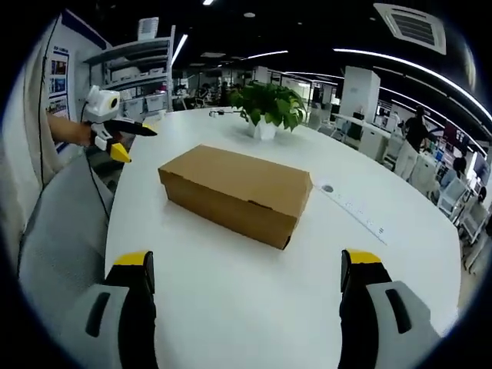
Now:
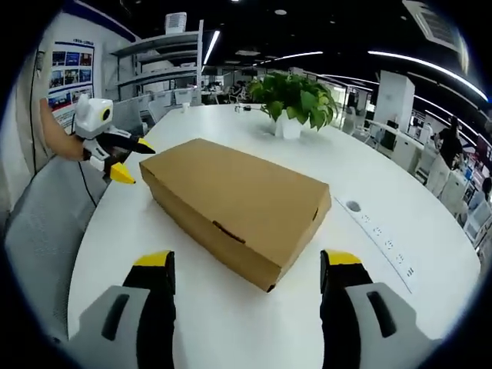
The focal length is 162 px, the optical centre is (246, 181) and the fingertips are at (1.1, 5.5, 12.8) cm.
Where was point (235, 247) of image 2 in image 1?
[262, 214]
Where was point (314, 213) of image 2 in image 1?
[304, 189]
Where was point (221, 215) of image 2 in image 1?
[252, 195]
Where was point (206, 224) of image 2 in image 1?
[238, 203]
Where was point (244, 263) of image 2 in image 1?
[268, 227]
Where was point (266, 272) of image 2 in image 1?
[284, 228]
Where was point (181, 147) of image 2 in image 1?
[190, 153]
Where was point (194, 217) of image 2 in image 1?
[224, 202]
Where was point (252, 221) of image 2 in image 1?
[270, 196]
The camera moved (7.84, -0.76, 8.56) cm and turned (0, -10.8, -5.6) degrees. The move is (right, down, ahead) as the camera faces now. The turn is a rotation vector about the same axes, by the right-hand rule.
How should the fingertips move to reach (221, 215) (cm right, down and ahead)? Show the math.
Match in image 1: (252, 195)
Lens distortion: small
With the camera's turn undone = (252, 195) rotated by (0, 10.8, 5.6) degrees = (282, 197)
Disparity in x = 282 - 221 = 61 px
Pixels from centre = 282 - 246 = 36 px
Depth = (focal length * move right - pixels from centre * move ahead) / disparity = (162 * 7.84 - 36 * 8.56) / 61 = (1270.08 - 308.16) / 61 = 961.92 / 61 = 15.8 cm
Right of the camera = (x - centre x) * depth / focal length = (221 - 246) * 15.8 / 162 = -2.4 cm
Down from the camera = (y - centre y) * depth / focal length = (215 - 181) * 15.8 / 162 = 3.3 cm
From the fingertips = (right, down, depth) - fingertips = (-2.4, 3.3, 15.8) - (1.1, 5.5, 12.8) = (-3.5, -2.2, 3.0) cm
Between the fingers? no
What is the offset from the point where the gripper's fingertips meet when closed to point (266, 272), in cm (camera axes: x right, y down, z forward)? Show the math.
Match in image 1: (284, 228)
Lens distortion: significant, but it mostly cancels in the depth
With the camera's turn undone = (284, 228) rotated by (0, 10.8, 5.6) degrees = (313, 236)
Disparity in x = 313 - 266 = 47 px
Pixels from centre = 313 - 246 = 67 px
Depth = (focal length * move right - pixels from centre * move ahead) / disparity = (162 * 7.84 - 67 * 8.56) / 47 = (1270.08 - 573.52) / 47 = 696.56 / 47 = 14.8 cm
Right of the camera ≈ 2.0 cm
Down from the camera ≈ 9.4 cm
From the fingertips = (right, down, depth) - fingertips = (2.0, 9.4, 14.8) - (1.1, 5.5, 12.8) = (0.9, 3.9, 2.0) cm
Between the fingers? no
